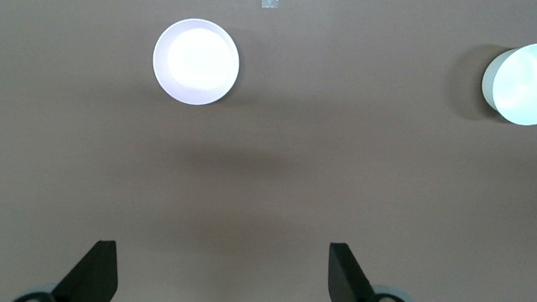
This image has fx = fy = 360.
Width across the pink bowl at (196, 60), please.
About 12.5 cm.

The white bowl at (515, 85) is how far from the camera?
About 52.6 cm.

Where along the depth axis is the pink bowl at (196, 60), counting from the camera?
About 53.4 cm.

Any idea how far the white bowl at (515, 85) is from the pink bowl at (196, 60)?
About 47.2 cm.

